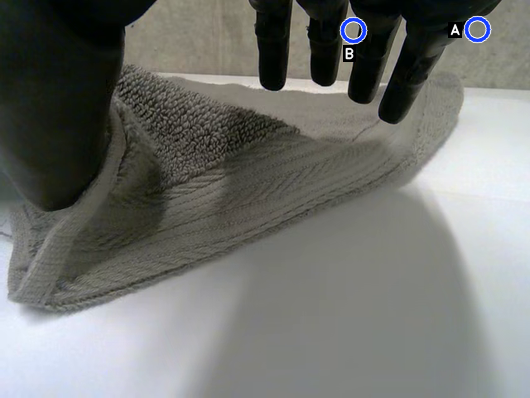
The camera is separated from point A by 57.8 cm.
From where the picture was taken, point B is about 62.9 cm away.
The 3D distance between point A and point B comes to 21.6 cm.
